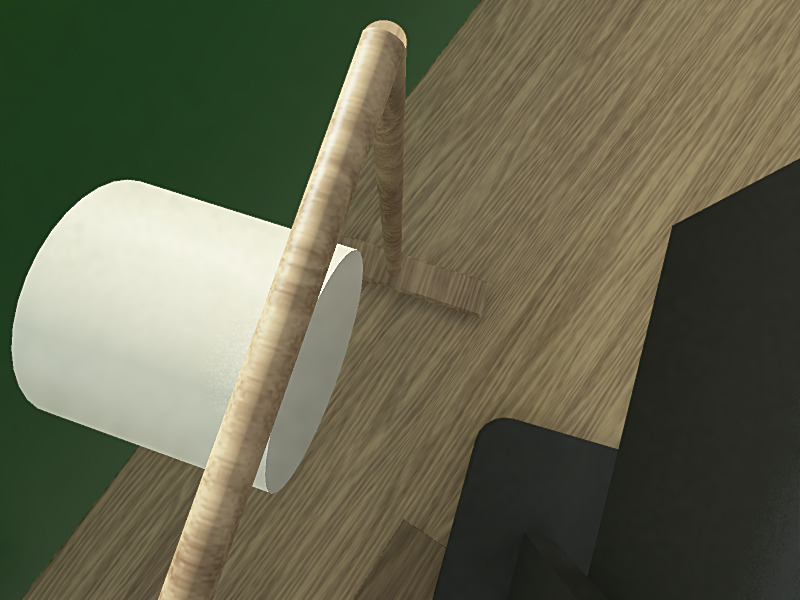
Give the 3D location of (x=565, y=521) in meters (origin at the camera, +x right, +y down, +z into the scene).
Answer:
(0.131, 0.175, 0.476)

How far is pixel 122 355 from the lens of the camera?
0.177m

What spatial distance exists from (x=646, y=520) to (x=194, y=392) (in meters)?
0.274

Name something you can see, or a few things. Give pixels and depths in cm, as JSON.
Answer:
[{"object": "mug", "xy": [171, 324], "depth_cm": 17.5}]

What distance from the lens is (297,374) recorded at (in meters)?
0.183

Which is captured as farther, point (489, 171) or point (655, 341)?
point (489, 171)

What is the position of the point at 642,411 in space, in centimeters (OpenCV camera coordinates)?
(15.5, 7.1, 38.4)

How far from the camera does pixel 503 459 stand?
1.578 ft

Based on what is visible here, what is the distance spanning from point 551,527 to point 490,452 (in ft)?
0.245

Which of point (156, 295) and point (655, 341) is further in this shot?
point (655, 341)

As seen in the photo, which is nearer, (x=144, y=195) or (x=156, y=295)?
(x=156, y=295)

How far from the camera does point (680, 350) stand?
35.6 centimetres

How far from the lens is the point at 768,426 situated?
254 millimetres

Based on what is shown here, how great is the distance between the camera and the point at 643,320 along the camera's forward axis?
0.506m

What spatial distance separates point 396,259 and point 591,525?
263 mm

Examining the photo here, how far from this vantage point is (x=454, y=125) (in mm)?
525

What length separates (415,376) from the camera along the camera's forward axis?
50.0 centimetres

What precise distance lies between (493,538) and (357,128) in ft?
1.345
